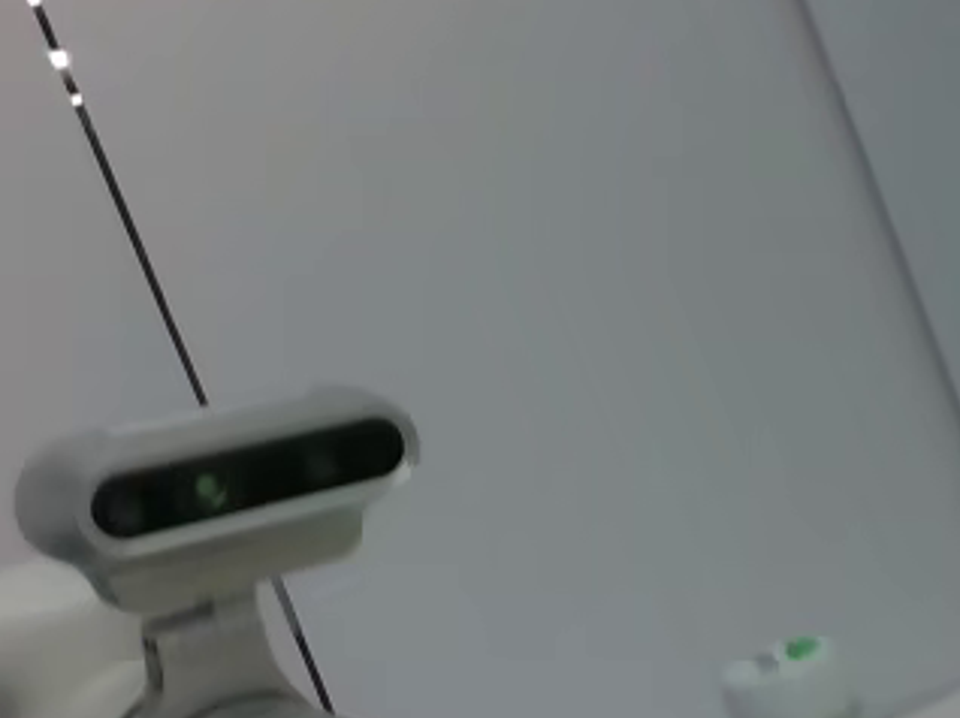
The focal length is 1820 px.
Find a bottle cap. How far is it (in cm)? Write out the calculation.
Location: (789, 689)
Opposite edges: (731, 717), (842, 668)
Apparent span = sqrt((842 - 731)**2 + (717 - 668)**2) = 121 px
Physical span ~ 3.0 cm
Depth = focal length * physical span / apparent span = 1820 * 3.0 / 121 = 45.1 cm
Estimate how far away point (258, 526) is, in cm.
42.7
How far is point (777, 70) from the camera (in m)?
0.972
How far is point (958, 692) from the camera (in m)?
0.992
